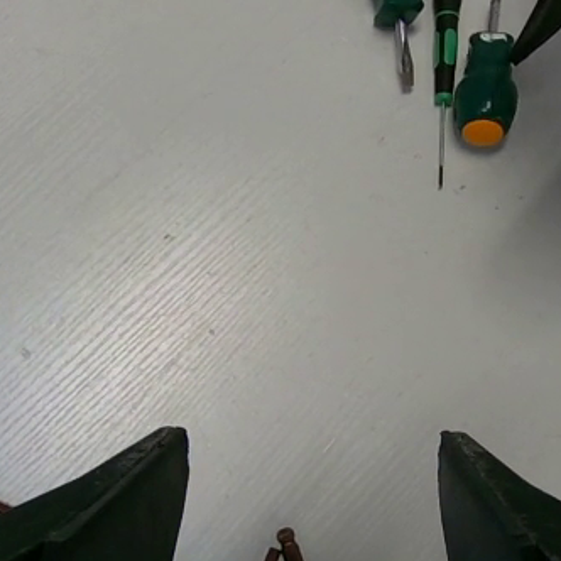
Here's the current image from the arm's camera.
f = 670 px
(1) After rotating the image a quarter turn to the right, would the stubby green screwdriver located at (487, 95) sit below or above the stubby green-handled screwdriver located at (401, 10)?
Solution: Below
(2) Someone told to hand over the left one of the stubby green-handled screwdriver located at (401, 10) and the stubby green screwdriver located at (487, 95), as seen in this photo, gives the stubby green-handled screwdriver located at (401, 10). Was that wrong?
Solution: No
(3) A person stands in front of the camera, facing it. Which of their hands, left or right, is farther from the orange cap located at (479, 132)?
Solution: Right
